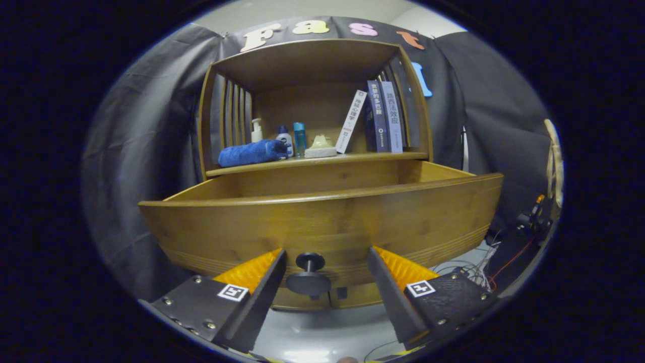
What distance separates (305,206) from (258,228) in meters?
0.051

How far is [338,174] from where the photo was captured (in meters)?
0.436

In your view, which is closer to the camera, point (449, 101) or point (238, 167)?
point (238, 167)

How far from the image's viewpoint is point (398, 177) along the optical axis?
0.440m

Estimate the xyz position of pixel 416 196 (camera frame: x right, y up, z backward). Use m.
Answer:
(0.082, -0.008, -0.133)

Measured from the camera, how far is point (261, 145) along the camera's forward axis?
371 mm

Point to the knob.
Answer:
(309,275)

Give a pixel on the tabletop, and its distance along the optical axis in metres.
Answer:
[323, 160], 0.324 metres

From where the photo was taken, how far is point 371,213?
0.136 metres

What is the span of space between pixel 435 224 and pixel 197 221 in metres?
0.255

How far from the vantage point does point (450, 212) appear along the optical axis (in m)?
0.141

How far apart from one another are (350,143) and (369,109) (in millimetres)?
189

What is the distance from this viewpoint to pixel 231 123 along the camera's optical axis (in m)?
0.433

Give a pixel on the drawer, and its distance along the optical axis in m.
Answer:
(323,217), 0.135 m

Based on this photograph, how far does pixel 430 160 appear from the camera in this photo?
1.043 feet

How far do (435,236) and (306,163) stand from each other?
10.48 inches

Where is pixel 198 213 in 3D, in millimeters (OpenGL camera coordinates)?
(-132, -29, -133)

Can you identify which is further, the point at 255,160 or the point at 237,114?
the point at 237,114

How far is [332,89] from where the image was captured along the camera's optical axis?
0.583 m

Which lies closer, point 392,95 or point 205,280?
point 205,280
